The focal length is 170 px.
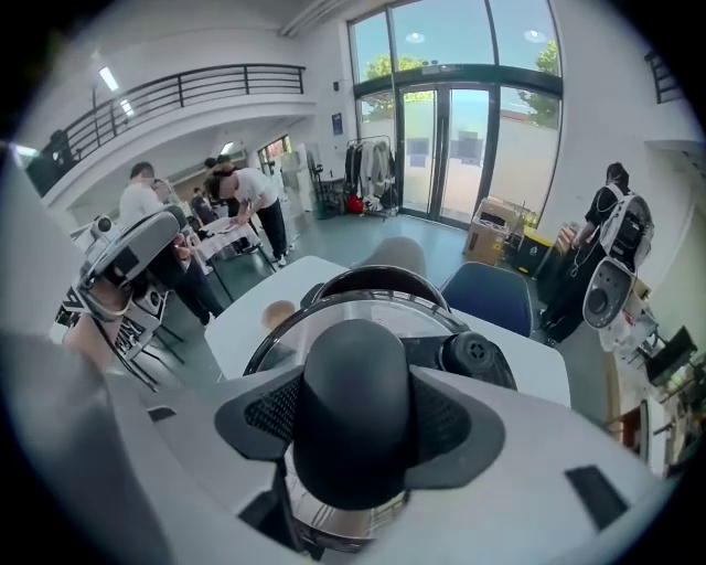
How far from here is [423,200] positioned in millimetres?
3491

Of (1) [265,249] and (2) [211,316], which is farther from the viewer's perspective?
(1) [265,249]

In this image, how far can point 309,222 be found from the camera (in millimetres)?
4239

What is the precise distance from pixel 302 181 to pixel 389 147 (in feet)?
9.438

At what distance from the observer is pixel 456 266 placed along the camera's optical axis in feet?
7.677

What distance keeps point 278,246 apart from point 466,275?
8.725 feet

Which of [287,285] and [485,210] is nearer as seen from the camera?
[287,285]

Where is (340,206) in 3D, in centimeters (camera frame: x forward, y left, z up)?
(433.0, 40.4, 220.1)

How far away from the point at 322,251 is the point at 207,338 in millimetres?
2574

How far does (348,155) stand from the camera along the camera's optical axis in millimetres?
3307

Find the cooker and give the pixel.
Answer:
[380,277]

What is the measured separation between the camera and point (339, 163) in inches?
154.39

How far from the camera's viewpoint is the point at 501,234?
1894mm

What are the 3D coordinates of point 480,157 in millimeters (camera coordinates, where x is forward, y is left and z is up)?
(2139, -2274, 2350)

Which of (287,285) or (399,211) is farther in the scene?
(399,211)

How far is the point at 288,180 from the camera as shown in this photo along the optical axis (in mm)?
4824

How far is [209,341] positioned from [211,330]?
59 millimetres

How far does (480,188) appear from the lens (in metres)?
2.459
